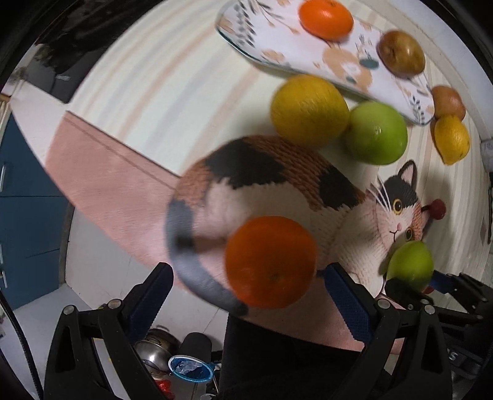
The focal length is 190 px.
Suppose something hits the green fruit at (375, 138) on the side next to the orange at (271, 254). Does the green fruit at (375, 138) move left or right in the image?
Right
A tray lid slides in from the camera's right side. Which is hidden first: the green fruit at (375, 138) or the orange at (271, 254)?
The green fruit
